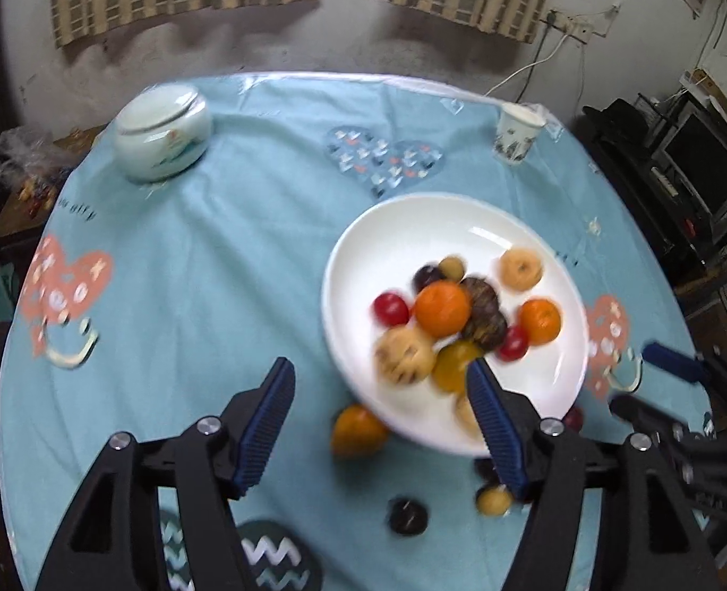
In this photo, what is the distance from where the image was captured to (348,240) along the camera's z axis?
0.915 ft

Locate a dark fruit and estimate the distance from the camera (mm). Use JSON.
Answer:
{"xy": [407, 515], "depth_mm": 188}

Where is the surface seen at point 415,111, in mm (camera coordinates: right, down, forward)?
(82, -296, 462)

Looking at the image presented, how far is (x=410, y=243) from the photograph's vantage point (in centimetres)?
31.6

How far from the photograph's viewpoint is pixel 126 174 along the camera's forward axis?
312 millimetres

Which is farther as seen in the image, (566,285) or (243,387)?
(566,285)

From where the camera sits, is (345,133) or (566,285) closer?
(566,285)

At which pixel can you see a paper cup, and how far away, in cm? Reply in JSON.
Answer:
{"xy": [518, 133], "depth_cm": 39.2}

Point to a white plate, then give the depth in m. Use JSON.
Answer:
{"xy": [411, 238], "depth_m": 0.318}

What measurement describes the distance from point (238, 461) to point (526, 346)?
0.25 metres

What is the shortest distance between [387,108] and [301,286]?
34.1 cm

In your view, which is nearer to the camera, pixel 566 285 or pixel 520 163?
pixel 566 285

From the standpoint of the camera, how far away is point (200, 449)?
0.07 metres

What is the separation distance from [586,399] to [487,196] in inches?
10.85

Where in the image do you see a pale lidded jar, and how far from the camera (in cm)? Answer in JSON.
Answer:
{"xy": [163, 135], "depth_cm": 27.8}

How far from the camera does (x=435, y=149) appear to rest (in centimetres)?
41.9

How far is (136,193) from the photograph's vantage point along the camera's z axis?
0.31 meters

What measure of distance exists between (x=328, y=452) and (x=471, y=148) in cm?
44.1

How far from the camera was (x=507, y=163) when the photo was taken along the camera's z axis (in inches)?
17.16

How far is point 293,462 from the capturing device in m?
0.21

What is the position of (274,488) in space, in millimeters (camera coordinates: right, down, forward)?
(-65, 140, 200)
